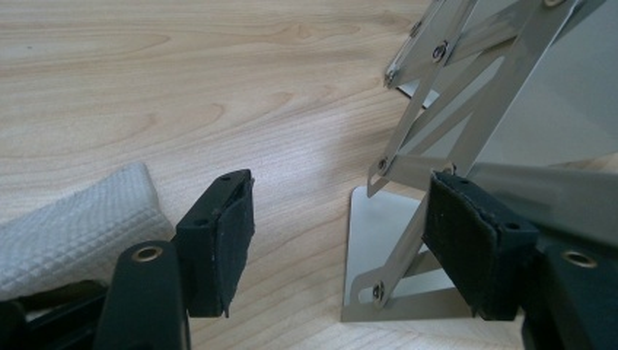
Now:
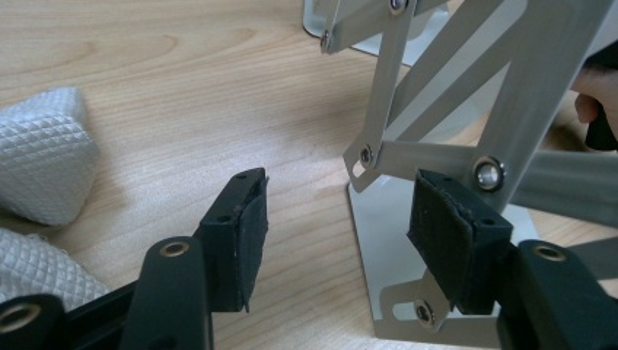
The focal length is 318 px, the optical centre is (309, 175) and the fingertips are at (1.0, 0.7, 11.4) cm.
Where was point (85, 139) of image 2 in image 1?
[162, 221]
